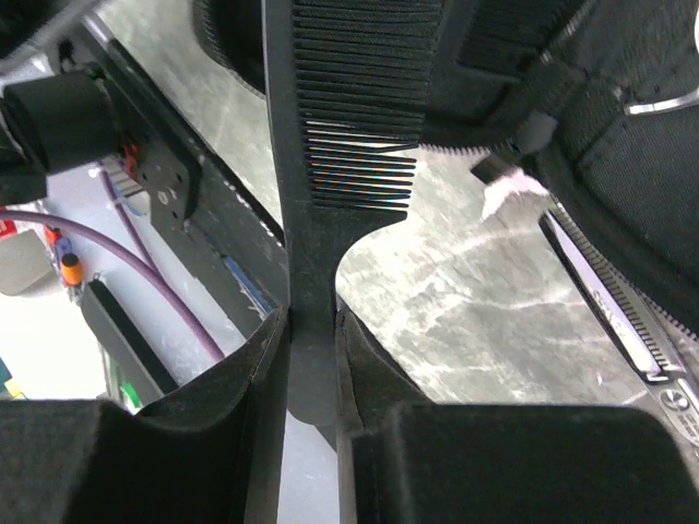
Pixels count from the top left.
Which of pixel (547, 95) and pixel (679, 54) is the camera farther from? pixel (547, 95)
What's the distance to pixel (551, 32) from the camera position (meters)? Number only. 0.13
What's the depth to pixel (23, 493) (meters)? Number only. 0.03
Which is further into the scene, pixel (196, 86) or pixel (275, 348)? pixel (196, 86)
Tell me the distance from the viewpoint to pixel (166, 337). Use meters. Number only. 0.52
